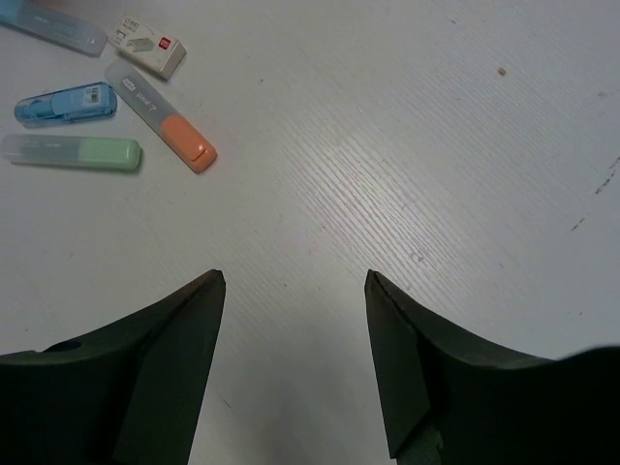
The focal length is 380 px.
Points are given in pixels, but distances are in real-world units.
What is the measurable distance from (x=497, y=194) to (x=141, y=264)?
0.906 feet

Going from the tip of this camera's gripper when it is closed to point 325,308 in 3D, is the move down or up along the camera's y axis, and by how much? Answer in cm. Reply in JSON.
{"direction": "down", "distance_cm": 3.5}

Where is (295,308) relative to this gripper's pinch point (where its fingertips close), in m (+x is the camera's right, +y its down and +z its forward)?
(-0.004, 0.036, 0.133)

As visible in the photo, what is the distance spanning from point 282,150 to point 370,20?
12.8 centimetres

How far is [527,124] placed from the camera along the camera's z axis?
28.2cm

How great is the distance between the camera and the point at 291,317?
28.2 cm

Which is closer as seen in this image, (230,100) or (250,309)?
(250,309)

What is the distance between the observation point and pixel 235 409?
0.912ft

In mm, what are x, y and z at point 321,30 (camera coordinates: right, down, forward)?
(9, -168, 305)

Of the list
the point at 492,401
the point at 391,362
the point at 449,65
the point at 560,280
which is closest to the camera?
the point at 492,401

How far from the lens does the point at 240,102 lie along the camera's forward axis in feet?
0.999

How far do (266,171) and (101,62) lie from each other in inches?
6.96

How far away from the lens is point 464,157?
28.4 cm

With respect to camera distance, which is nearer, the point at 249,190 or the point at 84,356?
the point at 84,356

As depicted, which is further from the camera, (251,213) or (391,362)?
(251,213)

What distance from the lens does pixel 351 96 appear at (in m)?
0.297

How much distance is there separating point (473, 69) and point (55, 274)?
1.207ft

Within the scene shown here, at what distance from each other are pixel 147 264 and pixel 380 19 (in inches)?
10.58

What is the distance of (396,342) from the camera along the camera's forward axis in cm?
9.9

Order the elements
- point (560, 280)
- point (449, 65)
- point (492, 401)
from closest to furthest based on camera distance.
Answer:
point (492, 401) < point (560, 280) < point (449, 65)

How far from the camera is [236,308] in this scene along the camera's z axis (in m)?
0.286

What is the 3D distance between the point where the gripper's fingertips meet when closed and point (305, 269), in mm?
136

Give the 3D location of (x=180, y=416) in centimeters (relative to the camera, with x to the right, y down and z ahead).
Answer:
(-3.6, 4.9, 10.3)

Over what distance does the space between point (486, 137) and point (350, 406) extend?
0.732ft

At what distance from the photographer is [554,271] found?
0.269m

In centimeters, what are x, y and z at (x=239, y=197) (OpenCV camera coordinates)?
(-5.5, -3.2, 29.6)

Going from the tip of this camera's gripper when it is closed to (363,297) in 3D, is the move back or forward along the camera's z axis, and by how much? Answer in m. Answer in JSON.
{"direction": "forward", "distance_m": 0.129}
